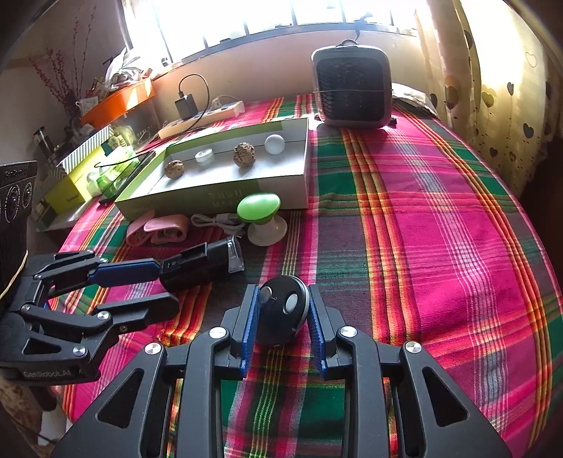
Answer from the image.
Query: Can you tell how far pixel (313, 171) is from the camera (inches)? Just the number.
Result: 9.0
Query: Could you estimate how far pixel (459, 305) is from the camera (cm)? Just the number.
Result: 10.0
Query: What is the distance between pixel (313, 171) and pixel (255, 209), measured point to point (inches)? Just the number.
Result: 4.1
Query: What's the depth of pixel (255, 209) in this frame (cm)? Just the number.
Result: 15.6
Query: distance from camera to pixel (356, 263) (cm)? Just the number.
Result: 14.4
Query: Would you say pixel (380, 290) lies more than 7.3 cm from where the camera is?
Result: yes
